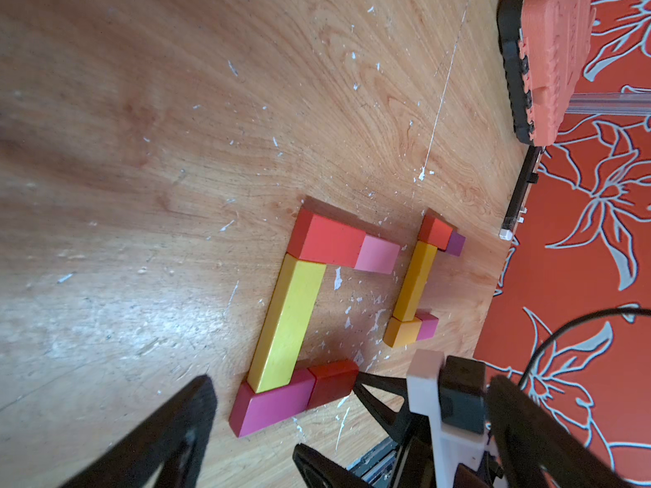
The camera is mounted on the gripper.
In your own frame, how far and which ways do you need to move to touch the pink block at pixel (257,411) in cm?
6.3 cm left, then 10.1 cm down, then 5.6 cm forward
How far must the fingertips go to be at the orange block at pixel (434,231) in cm?
About 25.1 cm
Lateral offset, tool tip to the long yellow bar at pixel (299,281) in cm?
3.4 cm left
aim check on the red block at pixel (324,241), tolerance 4 cm
Write 1 for yes and 0 for no.
1
How far ahead of your fingertips is the long yellow bar at pixel (299,281), counting only the way the gripper faces in cm?
About 9.2 cm
Find the depth of the red block at pixel (324,241). Give it in cm.
About 19.5 cm
